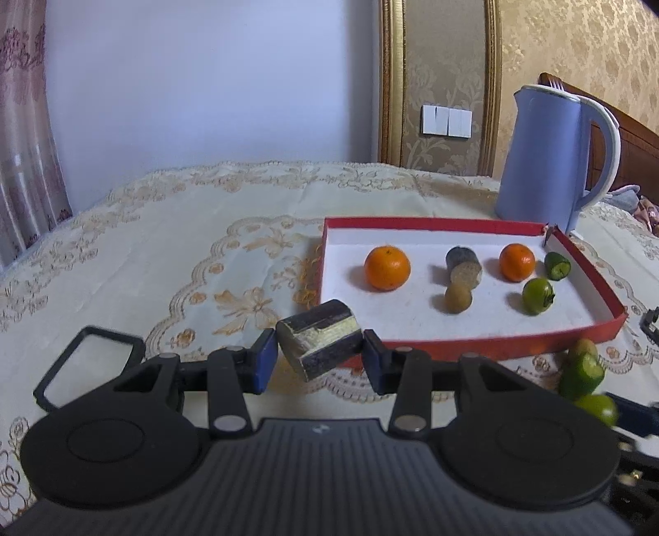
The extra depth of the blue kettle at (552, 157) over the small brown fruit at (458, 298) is 81 millimeters.
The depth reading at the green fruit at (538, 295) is 239 millimeters.
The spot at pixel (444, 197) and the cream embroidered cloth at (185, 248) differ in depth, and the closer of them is the cream embroidered cloth at (185, 248).
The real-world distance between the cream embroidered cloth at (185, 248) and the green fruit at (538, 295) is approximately 410 millimeters.
